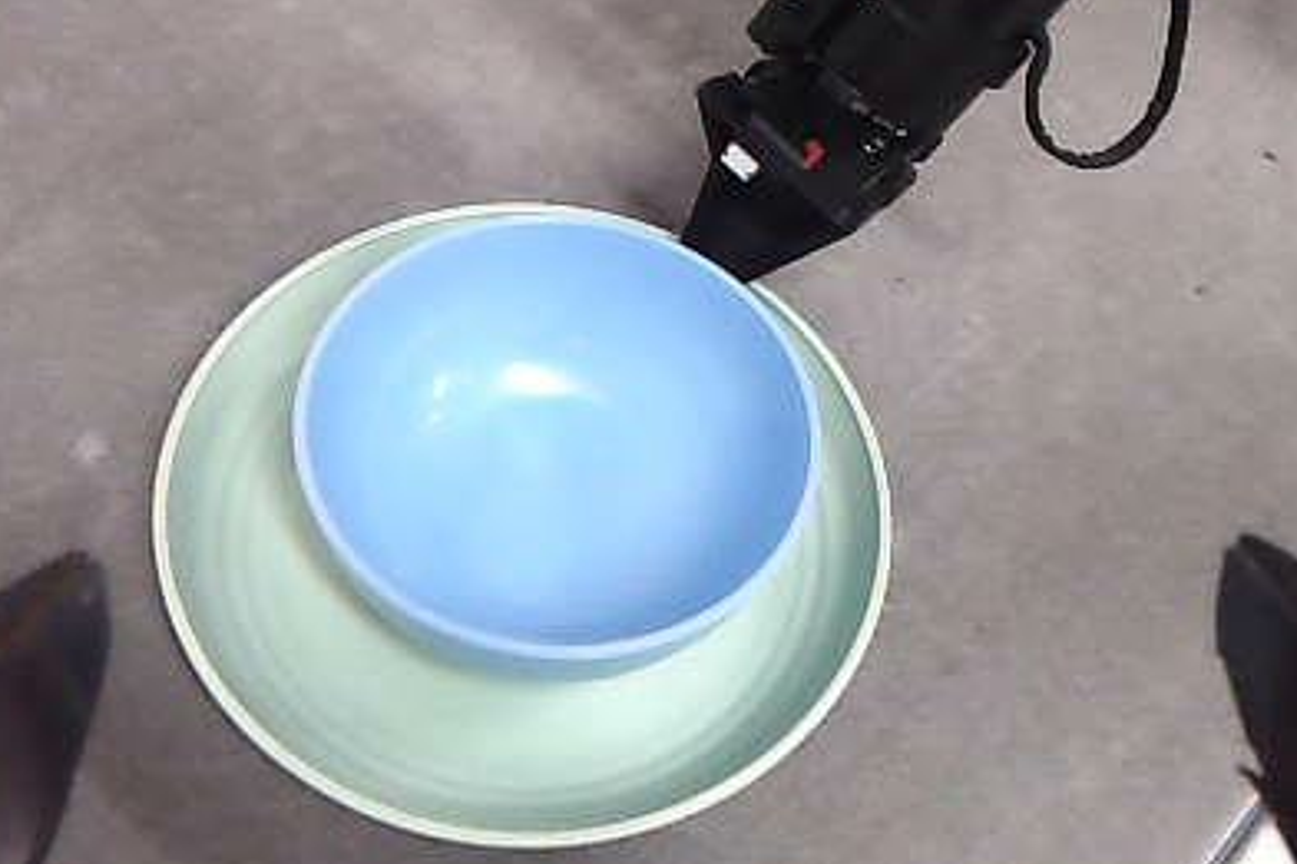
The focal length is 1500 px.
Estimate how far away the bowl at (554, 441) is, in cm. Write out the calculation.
Physical size ≈ 13.7 cm
Edge pixels: (382, 611), (724, 269)
Size in pixels = √((724 - 382)² + (611 - 269)²) = 484 px
Distance from the camera = focal length · physical size / size in pixels = 1500 · 13.7 / 484 = 42.5 cm
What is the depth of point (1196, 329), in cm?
51.4
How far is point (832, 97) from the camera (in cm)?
42.7
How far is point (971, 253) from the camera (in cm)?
52.1
